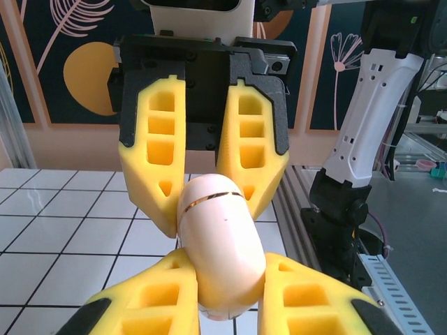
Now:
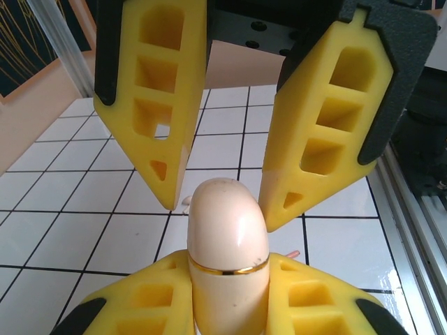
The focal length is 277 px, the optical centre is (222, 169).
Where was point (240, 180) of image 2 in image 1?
hidden
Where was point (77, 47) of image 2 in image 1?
[20, 119]
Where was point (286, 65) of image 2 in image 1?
moved
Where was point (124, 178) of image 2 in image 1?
[48, 262]
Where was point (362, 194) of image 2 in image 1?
hidden
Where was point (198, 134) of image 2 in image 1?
[136, 217]
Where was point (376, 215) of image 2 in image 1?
hidden
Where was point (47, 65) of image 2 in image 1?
out of view
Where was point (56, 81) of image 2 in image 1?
out of view
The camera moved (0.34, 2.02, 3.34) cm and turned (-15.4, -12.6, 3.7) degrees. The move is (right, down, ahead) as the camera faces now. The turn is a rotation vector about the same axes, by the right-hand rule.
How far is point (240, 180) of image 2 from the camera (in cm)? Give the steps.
In image 1: hidden, so can't triangulate
Depth ~ 46.0 cm
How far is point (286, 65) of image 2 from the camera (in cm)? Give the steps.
In image 1: it moved, so can't triangulate
Depth ~ 11.5 cm
